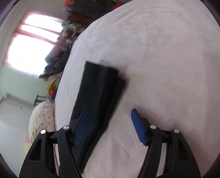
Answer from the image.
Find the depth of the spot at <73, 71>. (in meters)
0.482 m
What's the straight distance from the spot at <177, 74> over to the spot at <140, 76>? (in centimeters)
5.7 cm
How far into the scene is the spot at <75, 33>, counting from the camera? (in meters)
1.537 m
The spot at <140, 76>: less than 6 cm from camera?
no
